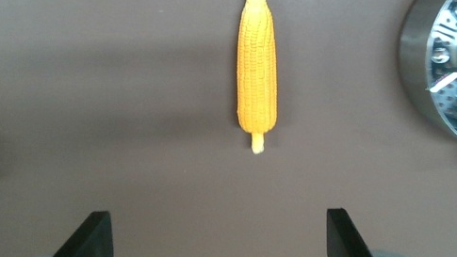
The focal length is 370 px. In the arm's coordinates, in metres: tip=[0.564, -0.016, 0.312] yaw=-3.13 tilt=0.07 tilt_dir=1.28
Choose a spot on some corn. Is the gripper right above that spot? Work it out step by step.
Corn: at (257, 83)
Going straight down, the gripper lands at: (237, 92)
Gap right in the picture ≈ 0.023 m
Gap up in the picture ≈ 0.012 m
Picture right, in the arm's axes = (cos(yaw), sin(yaw)) = (cos(-3.13), sin(-3.13)) = (-1.000, -0.012)
Picture up, in the arm's axes = (-sin(yaw), cos(yaw)) = (0.012, -1.000)
Move = gap right * picture right + gap up * picture up = 0.023 * (-1.000, -0.012) + 0.012 * (0.012, -1.000) = (-0.023, -0.012) m
Goal = tip + move = (0.564, -0.016) + (-0.023, -0.012) = (0.541, -0.028) m
Distance to move = sqrt((-0.023)^2 + (-0.012)^2) = 0.026 m
Lined up (within 0.02 m)? 0.026 >= 0.02, so no
